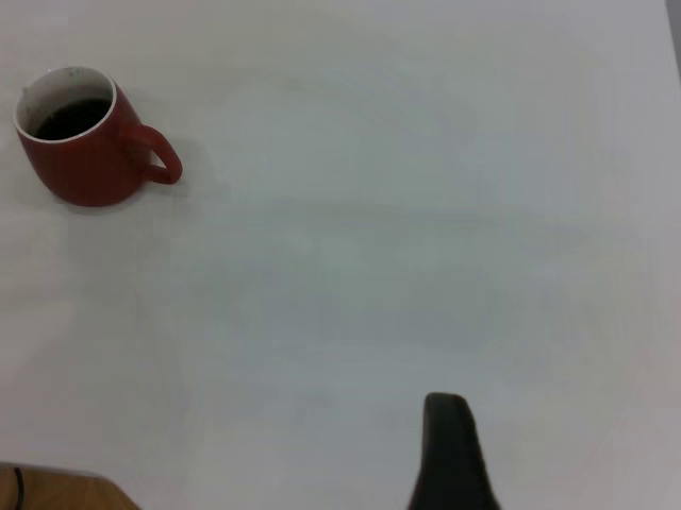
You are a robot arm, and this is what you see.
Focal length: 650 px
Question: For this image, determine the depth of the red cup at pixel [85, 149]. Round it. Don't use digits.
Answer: Fifty centimetres.

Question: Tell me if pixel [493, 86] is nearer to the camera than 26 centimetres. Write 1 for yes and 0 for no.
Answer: 0

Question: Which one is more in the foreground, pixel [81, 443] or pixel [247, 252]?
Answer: Pixel [81, 443].

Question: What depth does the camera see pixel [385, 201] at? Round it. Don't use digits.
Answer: Fifty-seven centimetres.

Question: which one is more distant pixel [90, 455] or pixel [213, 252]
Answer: Pixel [213, 252].

